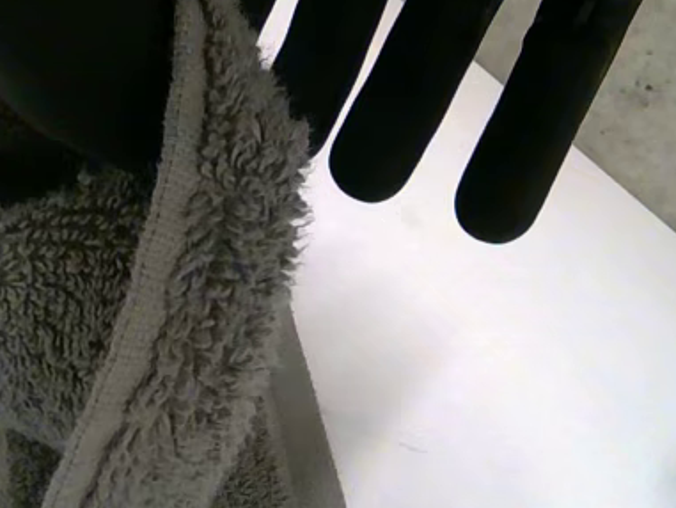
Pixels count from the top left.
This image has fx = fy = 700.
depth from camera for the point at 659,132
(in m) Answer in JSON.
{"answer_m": 0.621}
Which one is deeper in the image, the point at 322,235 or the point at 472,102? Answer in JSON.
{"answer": "point at 472,102"}
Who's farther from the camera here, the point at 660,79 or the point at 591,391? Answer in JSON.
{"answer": "point at 660,79"}
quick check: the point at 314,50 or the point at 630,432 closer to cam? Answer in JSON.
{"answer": "point at 314,50"}
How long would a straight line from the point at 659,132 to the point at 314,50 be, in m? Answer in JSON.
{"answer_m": 0.566}
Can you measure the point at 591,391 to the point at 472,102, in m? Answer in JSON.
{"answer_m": 0.301}
